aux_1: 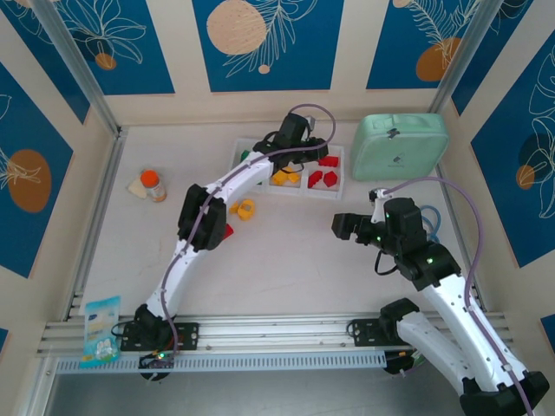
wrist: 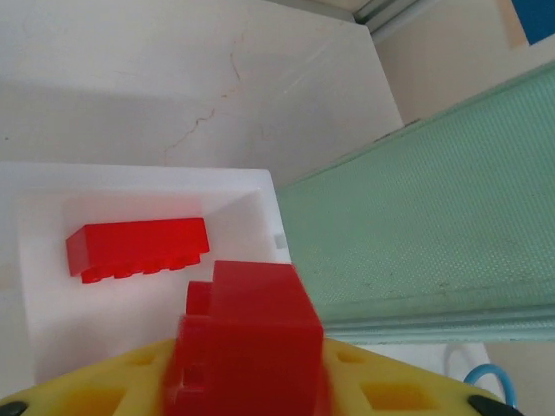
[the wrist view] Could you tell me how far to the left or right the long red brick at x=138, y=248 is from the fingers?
2.0 in to the left
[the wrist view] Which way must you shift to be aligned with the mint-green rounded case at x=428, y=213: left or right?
right
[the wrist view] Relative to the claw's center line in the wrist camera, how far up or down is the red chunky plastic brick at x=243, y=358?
0.6 in up
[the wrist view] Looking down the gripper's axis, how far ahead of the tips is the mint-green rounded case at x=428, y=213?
approximately 3.2 in
